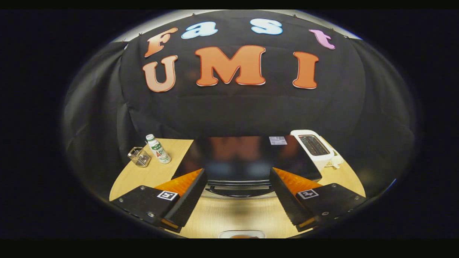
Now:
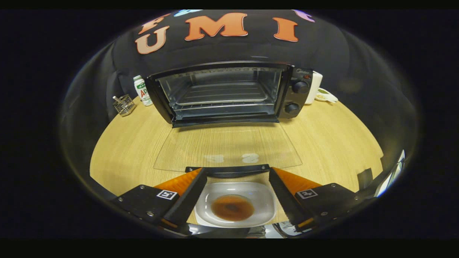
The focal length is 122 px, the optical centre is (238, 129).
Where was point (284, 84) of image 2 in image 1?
hidden
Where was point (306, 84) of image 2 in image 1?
hidden
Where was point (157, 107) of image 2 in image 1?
hidden
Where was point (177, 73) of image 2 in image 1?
hidden
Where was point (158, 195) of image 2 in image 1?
on the gripper
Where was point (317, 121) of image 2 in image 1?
hidden
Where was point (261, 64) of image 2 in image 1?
hidden
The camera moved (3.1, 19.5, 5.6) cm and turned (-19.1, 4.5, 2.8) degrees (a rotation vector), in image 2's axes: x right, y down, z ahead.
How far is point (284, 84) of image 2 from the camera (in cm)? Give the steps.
Same point in image 1: hidden, so can't triangulate
Depth by eye ~ 23.7 cm
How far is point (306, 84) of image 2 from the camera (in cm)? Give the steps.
Same point in image 1: hidden, so can't triangulate
Depth by eye ~ 22.3 cm
